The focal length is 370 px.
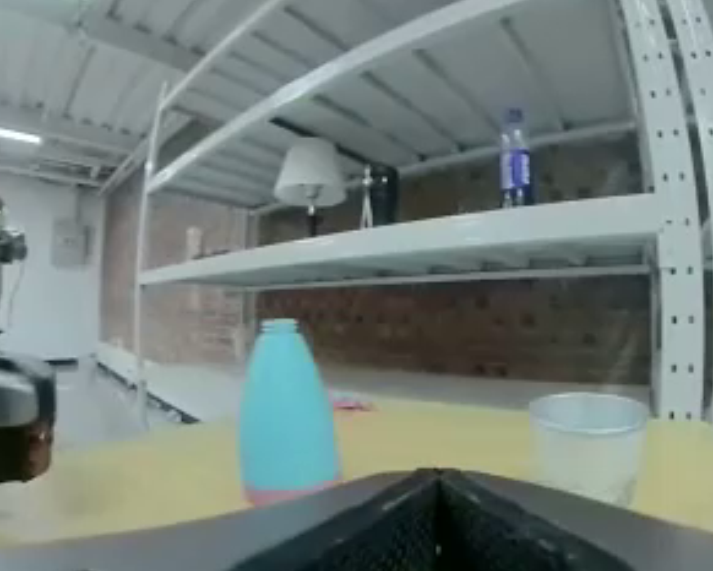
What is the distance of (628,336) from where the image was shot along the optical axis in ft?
2.814

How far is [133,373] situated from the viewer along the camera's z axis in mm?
3684

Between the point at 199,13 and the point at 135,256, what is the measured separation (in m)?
2.571

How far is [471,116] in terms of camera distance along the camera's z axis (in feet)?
3.188

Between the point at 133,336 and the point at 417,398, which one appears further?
the point at 133,336

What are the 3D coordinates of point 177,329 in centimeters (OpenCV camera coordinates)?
(-143.6, 34.4, 293.7)

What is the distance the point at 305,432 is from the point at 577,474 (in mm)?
189

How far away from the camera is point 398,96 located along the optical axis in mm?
916

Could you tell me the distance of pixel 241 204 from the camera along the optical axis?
78.67 inches

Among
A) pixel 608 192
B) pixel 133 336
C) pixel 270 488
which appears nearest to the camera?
pixel 270 488

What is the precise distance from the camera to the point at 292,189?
109.2cm

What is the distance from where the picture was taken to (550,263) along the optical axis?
92.8cm

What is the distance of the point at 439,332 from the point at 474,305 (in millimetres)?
171

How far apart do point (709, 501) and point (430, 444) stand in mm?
272

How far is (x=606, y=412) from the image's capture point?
20.3 cm

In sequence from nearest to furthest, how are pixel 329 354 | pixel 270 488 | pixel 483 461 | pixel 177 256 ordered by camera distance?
pixel 270 488 < pixel 483 461 < pixel 329 354 < pixel 177 256

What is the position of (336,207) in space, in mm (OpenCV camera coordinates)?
(-97, -364, 1733)

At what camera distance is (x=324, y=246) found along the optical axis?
760 mm

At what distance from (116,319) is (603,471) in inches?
210.78

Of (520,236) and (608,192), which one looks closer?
(520,236)

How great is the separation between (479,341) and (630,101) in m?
0.879

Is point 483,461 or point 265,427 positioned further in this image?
point 483,461

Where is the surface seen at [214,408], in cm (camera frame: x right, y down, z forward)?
(-43.4, 36.1, 109.1)
